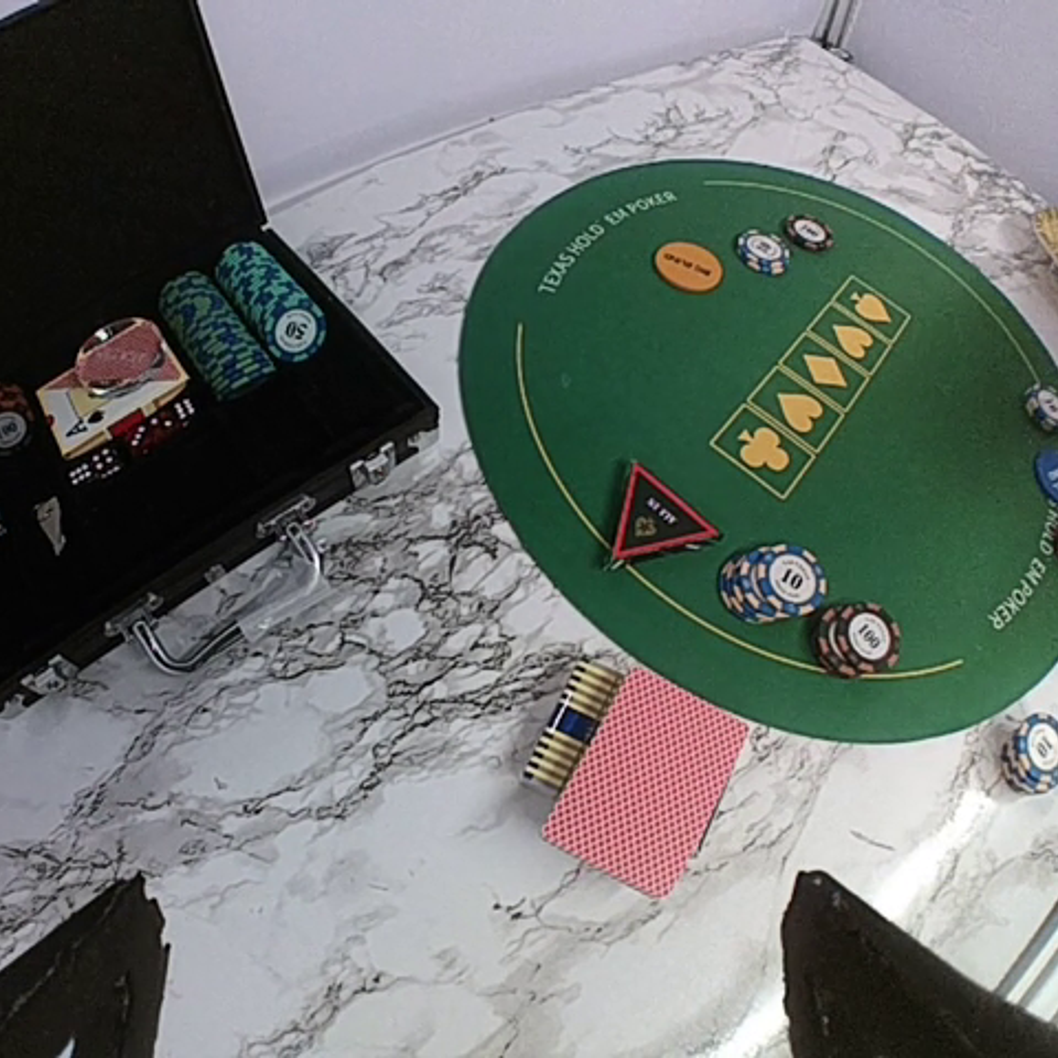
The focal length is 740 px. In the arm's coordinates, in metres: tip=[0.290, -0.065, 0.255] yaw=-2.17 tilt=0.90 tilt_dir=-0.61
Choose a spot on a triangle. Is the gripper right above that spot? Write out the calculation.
Triangle: pixel (657, 523)
Going straight down, the gripper lands at: (469, 903)
Offset right in the image ≈ 0.103 m
Offset up in the image ≈ 0.189 m
Image right, in the arm's axes = (cos(yaw), sin(yaw)) = (cos(-2.17), sin(-2.17)) = (-0.564, -0.826)
Image up, in the arm's axes = (-sin(yaw), cos(yaw)) = (0.826, -0.564)
Move = offset right × image right + offset up × image up = 0.103 × (-0.564, -0.826) + 0.189 × (0.826, -0.564) = (0.098, -0.192) m
Goal = tip + move = (0.290, -0.065) + (0.098, -0.192) = (0.388, -0.257) m
Distance to move = √(0.098² + (-0.192)²) = 0.216 m
Lined up (within 0.02 m)? 0.216 ≥ 0.02, so no
